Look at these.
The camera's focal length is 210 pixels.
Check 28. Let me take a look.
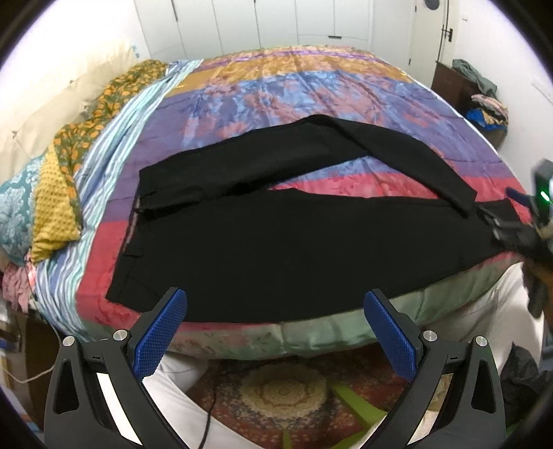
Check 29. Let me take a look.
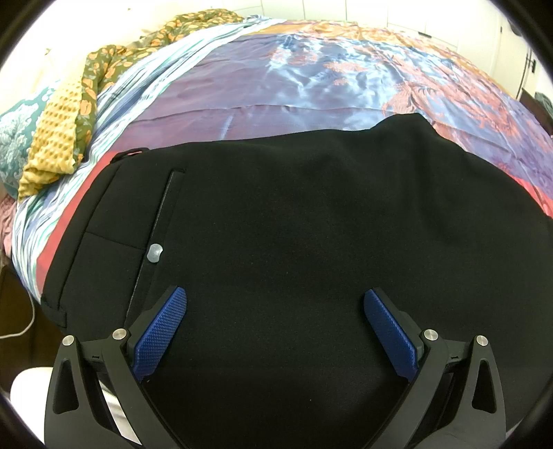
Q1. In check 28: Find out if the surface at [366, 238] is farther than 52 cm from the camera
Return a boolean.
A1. false

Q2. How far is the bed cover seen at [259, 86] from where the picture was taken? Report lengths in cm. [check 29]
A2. 23.8 cm

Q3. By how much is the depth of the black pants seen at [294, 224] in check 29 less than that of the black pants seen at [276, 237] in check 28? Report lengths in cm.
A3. 17.5 cm

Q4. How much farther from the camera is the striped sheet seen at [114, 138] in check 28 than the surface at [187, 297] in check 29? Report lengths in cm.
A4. 41.3 cm

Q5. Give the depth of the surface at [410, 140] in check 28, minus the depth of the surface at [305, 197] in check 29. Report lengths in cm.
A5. 23.0 cm

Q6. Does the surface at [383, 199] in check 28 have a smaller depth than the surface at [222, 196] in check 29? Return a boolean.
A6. false

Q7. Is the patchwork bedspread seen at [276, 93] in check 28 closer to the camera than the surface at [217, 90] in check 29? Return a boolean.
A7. false

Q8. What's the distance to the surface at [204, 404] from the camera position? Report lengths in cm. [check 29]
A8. 6.2 cm

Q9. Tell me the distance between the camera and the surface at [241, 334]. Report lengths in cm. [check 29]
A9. 8.7 cm

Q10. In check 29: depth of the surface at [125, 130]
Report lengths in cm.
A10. 24.1 cm

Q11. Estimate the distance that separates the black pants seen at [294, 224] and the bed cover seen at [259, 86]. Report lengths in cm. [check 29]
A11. 23.3 cm

